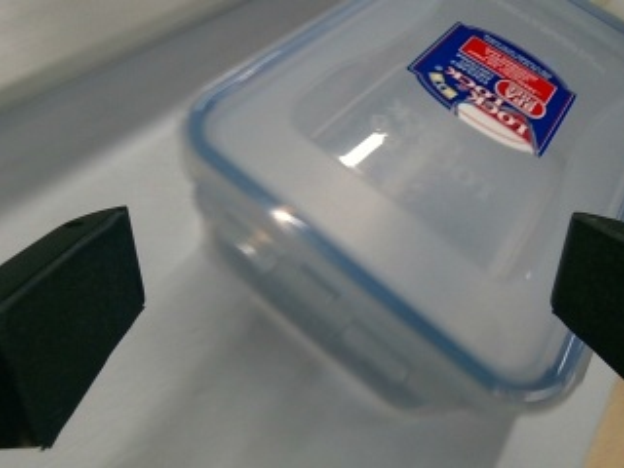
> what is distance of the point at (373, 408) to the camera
Its depth is about 152 millimeters.
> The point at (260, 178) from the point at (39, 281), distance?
Best guess: 59 millimeters.
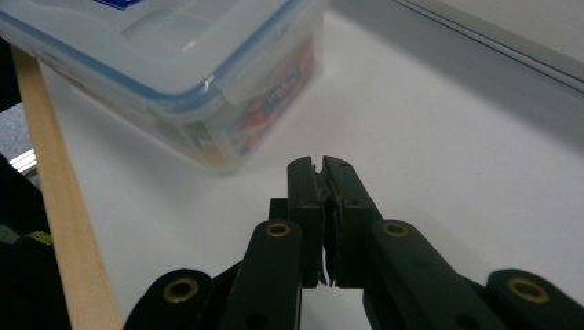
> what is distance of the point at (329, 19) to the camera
Its depth is about 241 millimeters.
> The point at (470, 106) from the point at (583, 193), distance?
Best guess: 69 millimeters.
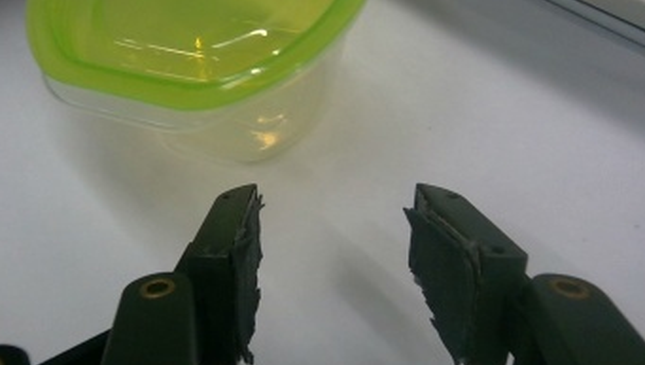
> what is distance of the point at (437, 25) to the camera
Its depth is about 188 millimeters.
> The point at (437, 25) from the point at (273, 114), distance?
Best guess: 85 millimeters.
